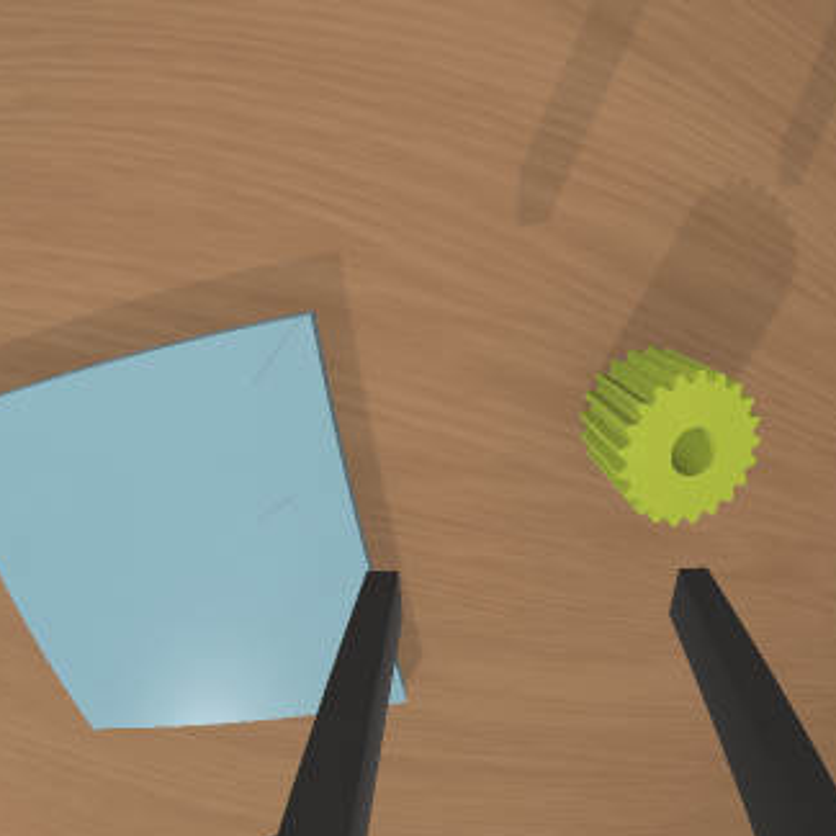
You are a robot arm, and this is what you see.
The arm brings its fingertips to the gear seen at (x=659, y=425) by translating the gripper 23 millimetres to the right, 21 millimetres up and 22 millimetres forward.
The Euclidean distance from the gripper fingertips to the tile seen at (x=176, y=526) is 79 millimetres.
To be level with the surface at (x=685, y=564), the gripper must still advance 47 millimetres.
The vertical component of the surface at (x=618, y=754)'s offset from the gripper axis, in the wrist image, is 107 millimetres down.
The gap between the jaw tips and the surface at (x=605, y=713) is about 97 millimetres.
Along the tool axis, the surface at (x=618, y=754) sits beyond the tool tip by 44 millimetres.
